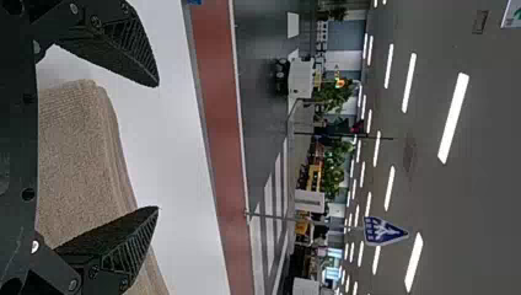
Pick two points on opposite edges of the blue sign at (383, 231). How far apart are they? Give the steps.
True size ≈ 46.6 cm
Endpoints: (364, 231), (406, 231)
Size in pixels = 406 − 364 = 42 px
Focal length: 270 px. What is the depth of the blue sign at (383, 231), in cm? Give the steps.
Distance from the camera = focal length × true size ÷ size in pixels = 270 × 46.6 ÷ 42 = 299.6 cm
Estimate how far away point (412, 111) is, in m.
5.53
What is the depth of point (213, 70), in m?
2.46
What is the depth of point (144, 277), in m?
0.34
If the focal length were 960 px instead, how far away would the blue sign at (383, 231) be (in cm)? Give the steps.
Distance from the camera = focal length × true size ÷ size in pixels = 960 × 46.6 ÷ 42 = 1065.1 cm
